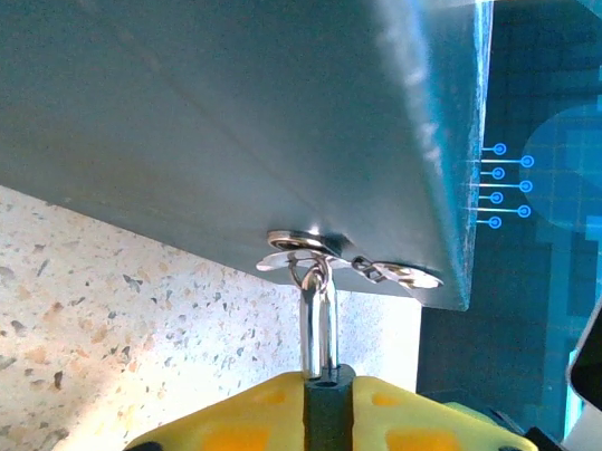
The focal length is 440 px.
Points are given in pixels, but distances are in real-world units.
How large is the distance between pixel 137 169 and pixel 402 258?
6.2 cm

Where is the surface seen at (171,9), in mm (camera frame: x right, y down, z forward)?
(-10, -17, 35)

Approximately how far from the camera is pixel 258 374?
0.167 metres

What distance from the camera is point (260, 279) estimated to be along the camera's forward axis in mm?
165

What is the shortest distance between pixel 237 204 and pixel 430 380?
64.8cm

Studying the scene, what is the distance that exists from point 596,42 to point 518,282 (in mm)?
359

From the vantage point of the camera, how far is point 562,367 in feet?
1.892

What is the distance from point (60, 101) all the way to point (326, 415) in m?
0.066

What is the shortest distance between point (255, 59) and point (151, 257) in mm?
83

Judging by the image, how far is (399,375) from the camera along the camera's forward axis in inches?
18.03

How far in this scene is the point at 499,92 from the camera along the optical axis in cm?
64.7

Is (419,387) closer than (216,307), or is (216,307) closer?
(216,307)

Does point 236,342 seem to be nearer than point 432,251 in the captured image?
No

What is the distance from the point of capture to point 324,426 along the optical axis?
79mm

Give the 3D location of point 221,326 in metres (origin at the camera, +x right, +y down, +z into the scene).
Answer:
(-0.026, 0.033, 0.142)

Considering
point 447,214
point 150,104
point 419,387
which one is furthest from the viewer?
point 419,387

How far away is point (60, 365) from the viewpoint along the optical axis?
89mm

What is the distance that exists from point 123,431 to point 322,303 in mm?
59

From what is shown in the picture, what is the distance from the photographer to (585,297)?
22.60 inches

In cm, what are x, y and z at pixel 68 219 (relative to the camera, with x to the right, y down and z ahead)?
(-4.7, -0.1, 9.0)

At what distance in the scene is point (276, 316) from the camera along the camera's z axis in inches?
7.03

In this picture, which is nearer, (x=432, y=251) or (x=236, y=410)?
(x=236, y=410)

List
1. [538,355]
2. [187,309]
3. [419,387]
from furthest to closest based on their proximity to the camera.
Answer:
[419,387]
[538,355]
[187,309]
